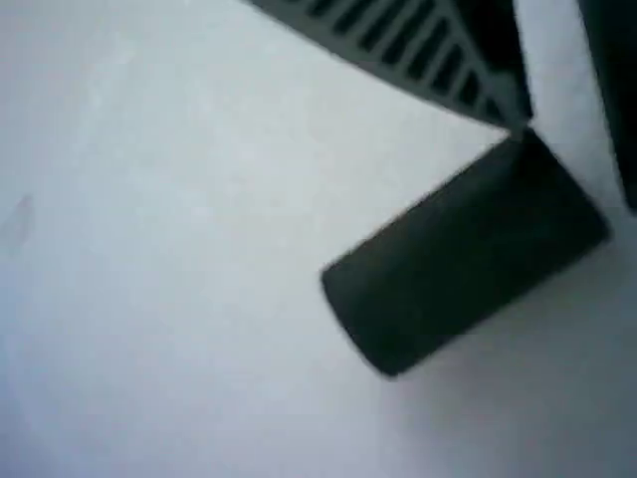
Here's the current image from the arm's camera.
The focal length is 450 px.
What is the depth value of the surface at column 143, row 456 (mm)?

The depth is 174 mm.

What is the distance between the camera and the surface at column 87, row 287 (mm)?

I'd estimate 156 mm.

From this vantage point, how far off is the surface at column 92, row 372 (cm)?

Looks like 16.7 cm.

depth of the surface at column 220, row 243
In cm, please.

15.3 cm, roughly.

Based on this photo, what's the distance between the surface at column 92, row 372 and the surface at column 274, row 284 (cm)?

The distance is about 7.7 cm.

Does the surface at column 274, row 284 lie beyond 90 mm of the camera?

yes

